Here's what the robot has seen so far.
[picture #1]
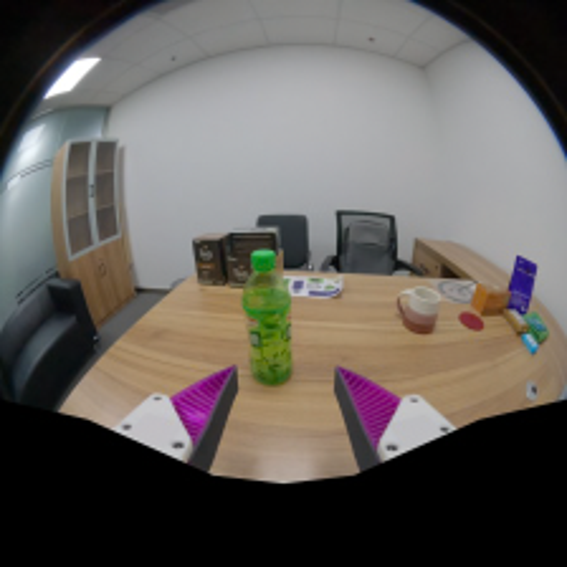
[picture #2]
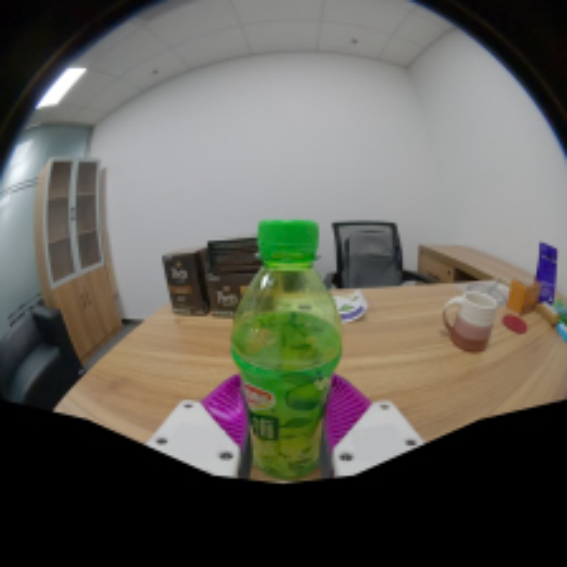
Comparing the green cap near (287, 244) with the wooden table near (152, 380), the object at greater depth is the wooden table.
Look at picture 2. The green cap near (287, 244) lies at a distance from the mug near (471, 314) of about 33.3 cm.
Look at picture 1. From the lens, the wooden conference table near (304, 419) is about 25.8 cm away.
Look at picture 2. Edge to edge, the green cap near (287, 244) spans 2.4 cm.
